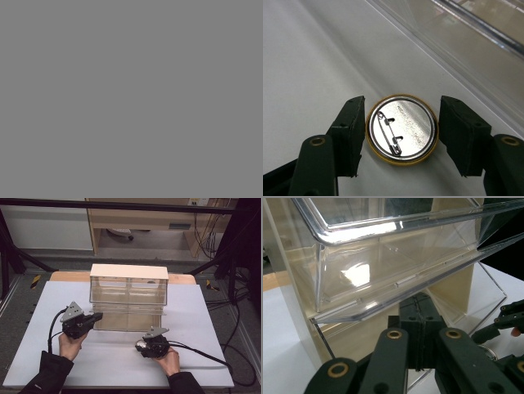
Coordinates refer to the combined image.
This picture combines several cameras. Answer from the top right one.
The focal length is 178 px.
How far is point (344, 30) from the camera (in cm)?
16.0
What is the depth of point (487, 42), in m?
0.148
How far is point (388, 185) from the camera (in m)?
0.102
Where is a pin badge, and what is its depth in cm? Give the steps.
Pixel: (402, 129)
Endpoints: (366, 129), (437, 129)
Size in pixels = 437 − 366 = 71 px
Actual size ≈ 3.6 cm
Depth = focal length × actual size ÷ size in pixels = 178 × 3.6 ÷ 71 = 9.0 cm
